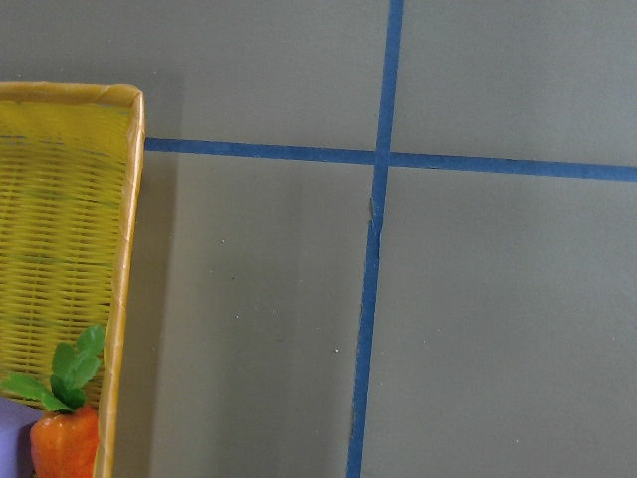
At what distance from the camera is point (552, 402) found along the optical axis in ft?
1.042

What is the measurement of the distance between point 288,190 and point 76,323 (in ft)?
0.627

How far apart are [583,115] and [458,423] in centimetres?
23.3

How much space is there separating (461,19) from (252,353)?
0.943 feet

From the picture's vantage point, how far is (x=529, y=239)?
0.322 meters

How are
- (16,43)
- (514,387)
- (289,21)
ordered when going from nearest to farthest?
(514,387) → (289,21) → (16,43)

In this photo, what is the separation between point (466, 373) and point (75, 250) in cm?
30.5

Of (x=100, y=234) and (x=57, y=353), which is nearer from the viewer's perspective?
(x=57, y=353)

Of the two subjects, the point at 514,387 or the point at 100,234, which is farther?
the point at 100,234

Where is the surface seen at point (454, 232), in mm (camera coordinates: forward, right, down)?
(329, 96, -4)

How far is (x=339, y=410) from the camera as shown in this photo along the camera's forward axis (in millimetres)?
335

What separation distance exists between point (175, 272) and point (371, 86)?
0.203m

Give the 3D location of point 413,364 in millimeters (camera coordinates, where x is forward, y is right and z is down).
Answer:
(330, 67, 91)

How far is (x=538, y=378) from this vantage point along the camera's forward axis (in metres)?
0.319

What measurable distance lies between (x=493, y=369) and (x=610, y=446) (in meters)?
0.092

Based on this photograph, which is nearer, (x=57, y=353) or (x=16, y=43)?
(x=57, y=353)

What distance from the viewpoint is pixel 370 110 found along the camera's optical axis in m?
0.339

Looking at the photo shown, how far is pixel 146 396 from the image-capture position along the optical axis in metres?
0.351

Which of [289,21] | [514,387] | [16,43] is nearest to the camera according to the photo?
[514,387]

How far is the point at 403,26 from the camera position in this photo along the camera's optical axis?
0.337 meters

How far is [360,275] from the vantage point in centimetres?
33.6

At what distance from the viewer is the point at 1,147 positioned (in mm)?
362

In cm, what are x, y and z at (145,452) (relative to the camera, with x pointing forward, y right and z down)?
(35.0, -13.2, 16.4)
